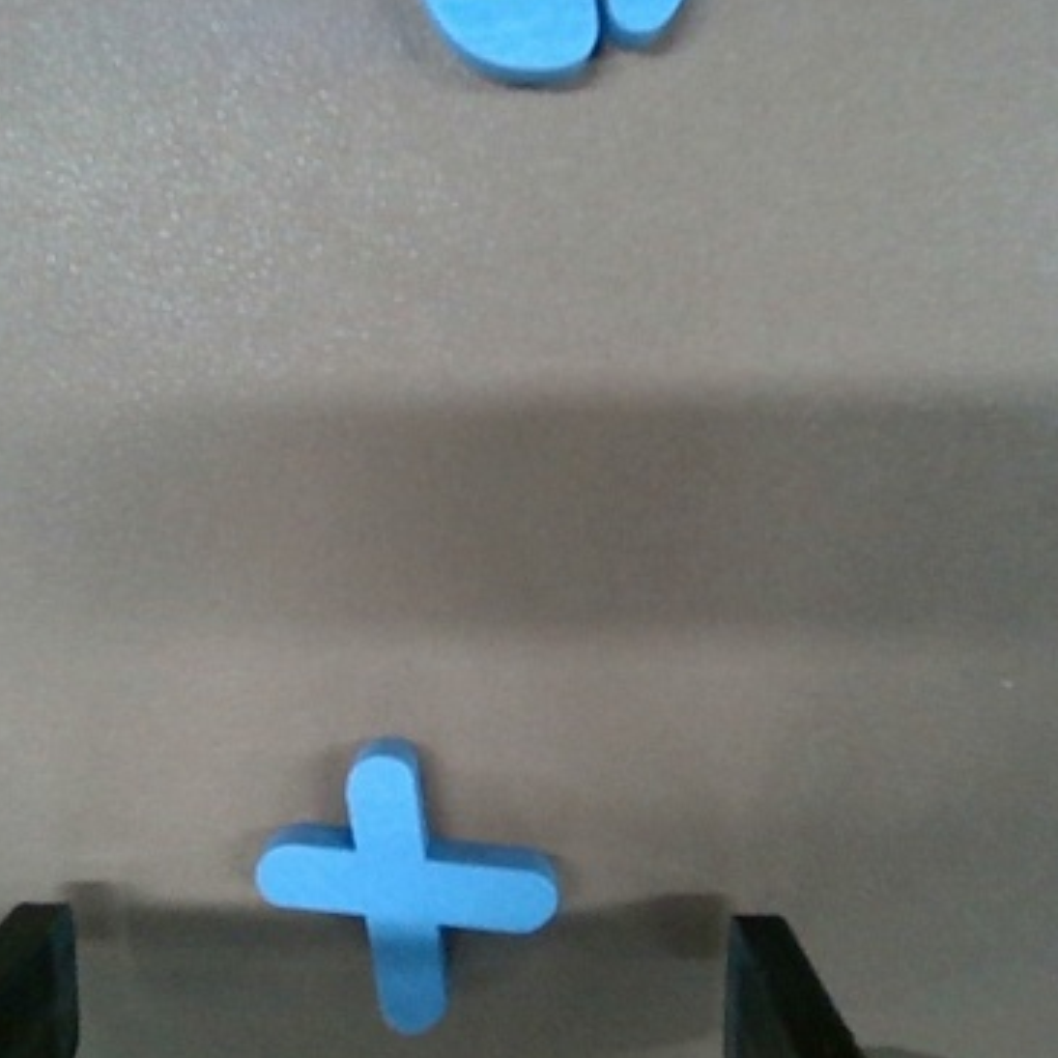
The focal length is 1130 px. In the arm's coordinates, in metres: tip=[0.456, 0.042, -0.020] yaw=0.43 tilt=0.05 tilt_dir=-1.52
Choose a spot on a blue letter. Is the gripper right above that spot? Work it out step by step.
Blue letter: at (531, 36)
Spot straight below the gripper: (402, 967)
Offset right in the image ≈ 0.020 m
Offset up in the image ≈ 0.123 m
Image right, in the arm's axes = (cos(yaw), sin(yaw)) = (cos(0.43), sin(0.43)) = (0.909, 0.417)
Image up, in the arm's axes = (-sin(yaw), cos(yaw)) = (-0.417, 0.909)
Move = offset right × image right + offset up × image up = 0.020 × (0.909, 0.417) + 0.123 × (-0.417, 0.909) = (-0.033, 0.120) m
Target = tip + move = (0.456, 0.042) + (-0.033, 0.120) = (0.423, 0.162) m
Distance to move = √((-0.033)² + 0.120²) = 0.124 m
Lined up (within 0.02 m)? 0.124 ≥ 0.02, so no
